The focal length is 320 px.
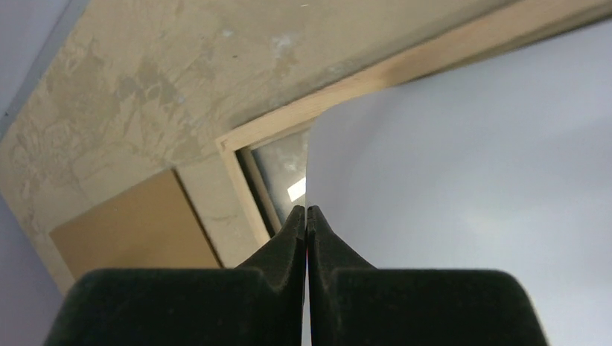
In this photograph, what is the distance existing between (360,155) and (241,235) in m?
0.144

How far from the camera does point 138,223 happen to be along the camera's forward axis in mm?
362

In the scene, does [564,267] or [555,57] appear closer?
[555,57]

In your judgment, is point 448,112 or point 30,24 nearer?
point 448,112

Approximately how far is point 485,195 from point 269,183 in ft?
0.507

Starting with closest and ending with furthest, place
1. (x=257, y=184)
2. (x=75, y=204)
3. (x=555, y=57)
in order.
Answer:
1. (x=555, y=57)
2. (x=257, y=184)
3. (x=75, y=204)

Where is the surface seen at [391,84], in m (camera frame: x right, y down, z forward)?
(0.049, -0.050, 0.184)

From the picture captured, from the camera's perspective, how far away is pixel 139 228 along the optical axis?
1.194 feet

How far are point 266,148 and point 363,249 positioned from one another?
10.7cm

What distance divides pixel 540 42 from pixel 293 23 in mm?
143

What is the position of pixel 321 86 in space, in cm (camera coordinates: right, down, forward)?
(1.0, -5.9, 22.1)

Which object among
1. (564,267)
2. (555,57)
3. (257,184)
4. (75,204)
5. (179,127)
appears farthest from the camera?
(75,204)

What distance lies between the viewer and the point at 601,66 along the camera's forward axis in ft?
0.498

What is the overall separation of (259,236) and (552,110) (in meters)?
0.207

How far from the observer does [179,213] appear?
32.3cm

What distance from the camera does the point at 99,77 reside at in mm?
321

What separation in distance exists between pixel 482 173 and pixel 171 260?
12.47 inches

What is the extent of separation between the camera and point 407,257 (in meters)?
0.220

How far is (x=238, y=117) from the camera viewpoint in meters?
0.259

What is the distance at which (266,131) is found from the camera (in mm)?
229

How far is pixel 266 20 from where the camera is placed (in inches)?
8.87

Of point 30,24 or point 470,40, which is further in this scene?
point 30,24

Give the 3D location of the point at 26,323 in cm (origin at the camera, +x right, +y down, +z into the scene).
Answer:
(-44.4, 23.9, 50.7)
